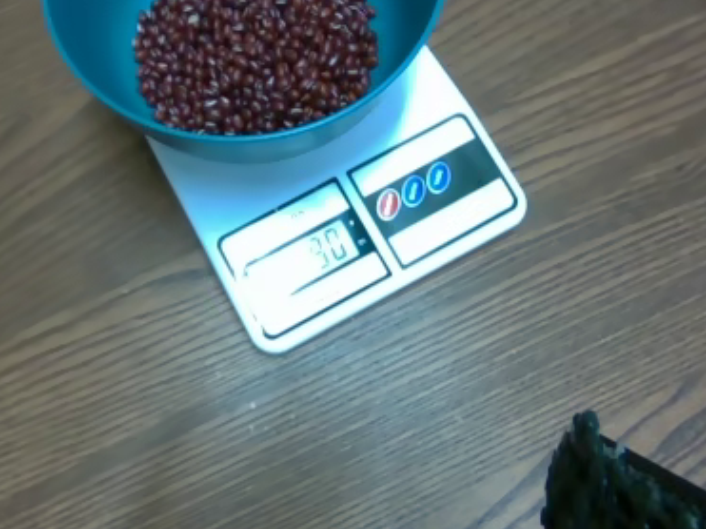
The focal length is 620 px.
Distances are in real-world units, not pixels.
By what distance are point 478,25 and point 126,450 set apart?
297mm

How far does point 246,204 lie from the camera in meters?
0.301

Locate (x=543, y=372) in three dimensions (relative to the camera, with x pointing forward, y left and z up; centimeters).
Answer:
(31.2, -8.9, -5.1)

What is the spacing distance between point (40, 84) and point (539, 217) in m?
0.287

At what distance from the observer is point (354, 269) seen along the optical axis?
30.2cm

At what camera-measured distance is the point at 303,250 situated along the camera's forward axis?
0.301 metres

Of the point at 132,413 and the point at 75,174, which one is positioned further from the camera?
the point at 75,174

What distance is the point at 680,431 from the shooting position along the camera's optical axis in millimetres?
310

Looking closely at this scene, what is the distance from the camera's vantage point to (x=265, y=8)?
29.7 cm

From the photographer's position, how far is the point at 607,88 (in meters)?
0.353

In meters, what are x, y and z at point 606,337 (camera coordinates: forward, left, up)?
(0.319, -0.120, -0.035)

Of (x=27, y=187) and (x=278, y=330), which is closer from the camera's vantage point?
(x=278, y=330)

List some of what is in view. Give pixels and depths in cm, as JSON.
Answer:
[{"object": "white scale", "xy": [351, 229], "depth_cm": 30.5}, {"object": "blue bowl", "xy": [248, 10], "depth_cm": 29.6}]

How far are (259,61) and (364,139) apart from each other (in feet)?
0.212

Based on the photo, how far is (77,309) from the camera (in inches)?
11.96

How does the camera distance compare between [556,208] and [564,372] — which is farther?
[556,208]

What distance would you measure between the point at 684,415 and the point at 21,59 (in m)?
0.397

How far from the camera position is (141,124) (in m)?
0.227
